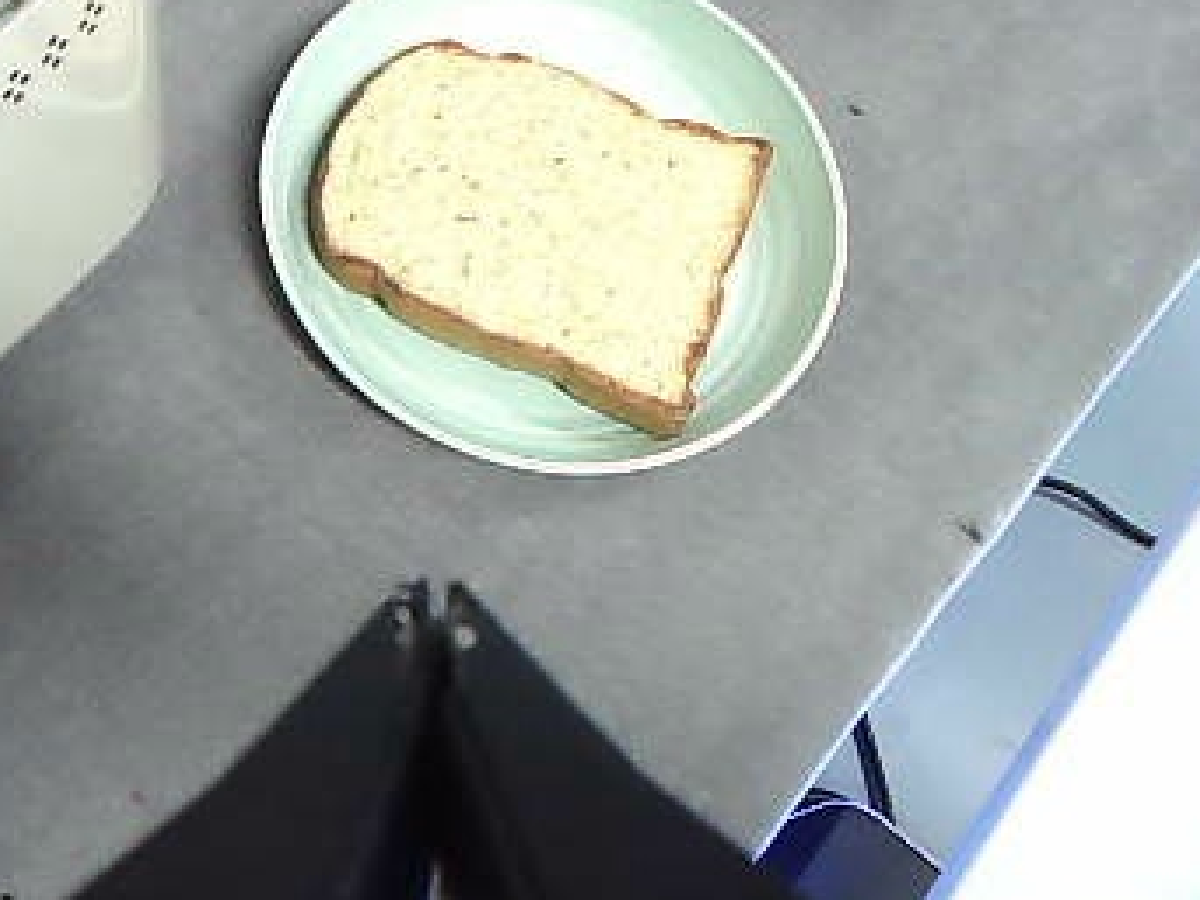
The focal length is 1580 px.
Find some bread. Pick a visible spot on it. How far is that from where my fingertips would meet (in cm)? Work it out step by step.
Where the fingertips would meet: pixel (431, 638), depth ~ 13.3 cm
Bread: pixel (558, 229), depth ~ 52.2 cm
Ahead = object depth - fingertip depth = 52.2 - 13.3 = 38.9 cm
Right of the fingertips ~ 4.1 cm
Down from the fingertips ~ -5.6 cm
Total distance = sqrt(ahead**2 + right**2 + down**2) = sqrt(38.9**2 + 4.1**2 + (-5.6)**2) = 39.5 cm
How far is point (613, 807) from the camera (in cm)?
9.1
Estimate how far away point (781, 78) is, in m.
0.57
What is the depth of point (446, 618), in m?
0.12
